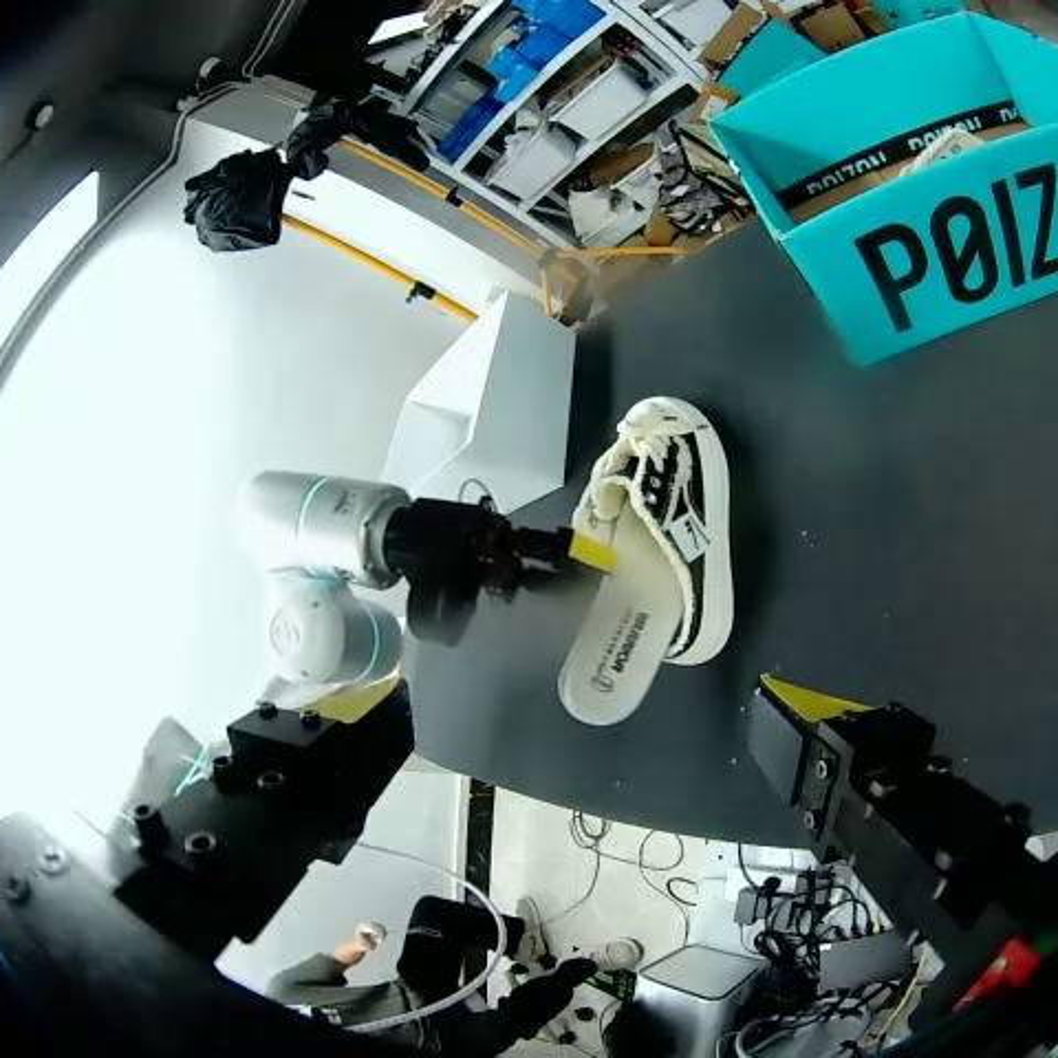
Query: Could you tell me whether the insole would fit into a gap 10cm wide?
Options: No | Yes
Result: Yes
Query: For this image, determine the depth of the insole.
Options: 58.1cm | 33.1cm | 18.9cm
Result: 33.1cm
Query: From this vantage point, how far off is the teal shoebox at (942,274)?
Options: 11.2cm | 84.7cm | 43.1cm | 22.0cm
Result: 22.0cm
